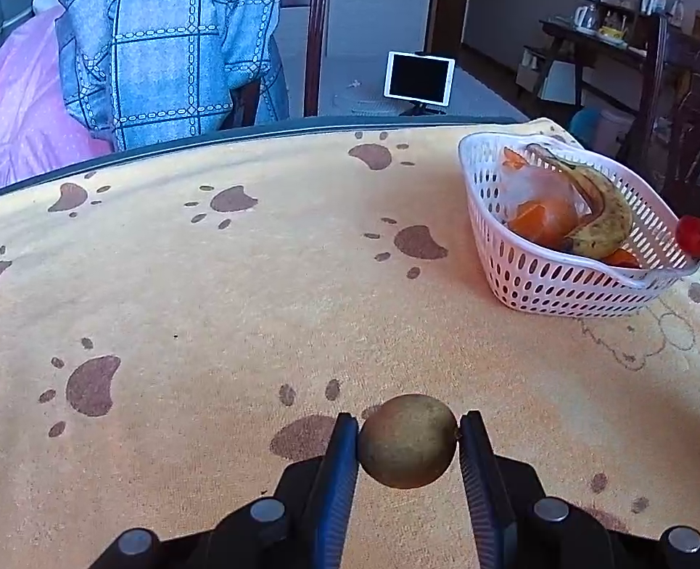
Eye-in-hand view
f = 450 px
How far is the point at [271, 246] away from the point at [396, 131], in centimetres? 22.5
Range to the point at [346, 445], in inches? 4.1
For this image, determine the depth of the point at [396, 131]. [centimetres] 46.8
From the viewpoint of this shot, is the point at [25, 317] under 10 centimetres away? No.
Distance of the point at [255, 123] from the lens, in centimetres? 84.2
